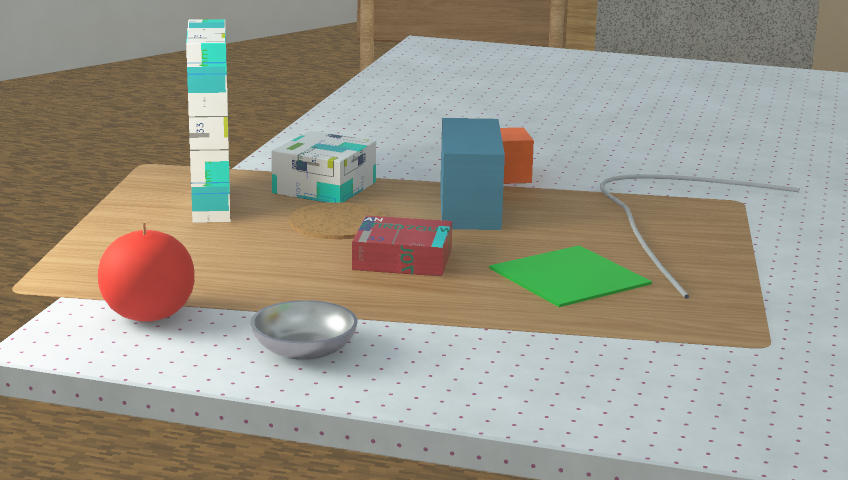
The box at x=323, y=167 sits 1.5 m from the camera.
Looking through the camera, the coaster at x=331, y=219 is about 1.5 m away.
The distance between the camera and point x=362, y=205 comes out to 1.5 m.
Out of point x=605, y=155 and point x=379, y=247, the one further from the camera is point x=605, y=155.
